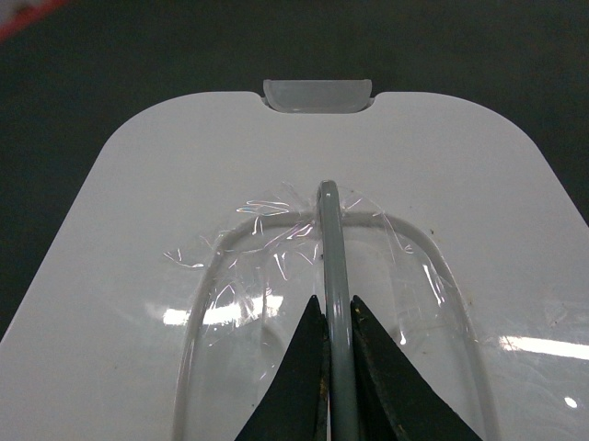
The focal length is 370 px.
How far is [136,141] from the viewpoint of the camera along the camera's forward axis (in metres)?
0.195

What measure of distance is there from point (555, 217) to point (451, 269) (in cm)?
5.9

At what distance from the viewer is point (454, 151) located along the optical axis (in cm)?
18.5

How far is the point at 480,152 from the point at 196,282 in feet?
0.491

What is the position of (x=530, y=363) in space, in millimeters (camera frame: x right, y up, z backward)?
(74, -44, -118)

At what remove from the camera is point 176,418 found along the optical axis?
4.50 inches

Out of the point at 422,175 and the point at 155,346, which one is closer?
the point at 155,346

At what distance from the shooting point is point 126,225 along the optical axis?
0.522ft

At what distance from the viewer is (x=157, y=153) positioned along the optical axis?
7.38 inches

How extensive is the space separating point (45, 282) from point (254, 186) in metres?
0.091

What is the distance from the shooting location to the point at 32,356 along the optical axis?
0.411 feet

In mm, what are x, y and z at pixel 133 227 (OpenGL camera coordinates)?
(-72, 0, -158)

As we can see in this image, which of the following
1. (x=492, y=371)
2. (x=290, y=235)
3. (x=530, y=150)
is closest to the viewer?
(x=492, y=371)

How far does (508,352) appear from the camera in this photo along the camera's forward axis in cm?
12.1

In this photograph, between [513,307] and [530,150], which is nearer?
[513,307]

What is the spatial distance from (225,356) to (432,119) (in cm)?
16.0

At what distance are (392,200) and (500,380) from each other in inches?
3.18

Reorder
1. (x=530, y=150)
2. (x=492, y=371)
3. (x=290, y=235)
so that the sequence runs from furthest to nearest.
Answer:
1. (x=530, y=150)
2. (x=290, y=235)
3. (x=492, y=371)

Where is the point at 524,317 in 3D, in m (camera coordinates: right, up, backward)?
(0.078, -0.032, -0.129)

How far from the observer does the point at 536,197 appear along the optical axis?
0.546ft

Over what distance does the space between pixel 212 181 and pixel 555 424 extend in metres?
0.156

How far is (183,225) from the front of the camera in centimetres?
15.8

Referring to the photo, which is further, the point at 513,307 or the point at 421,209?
the point at 421,209
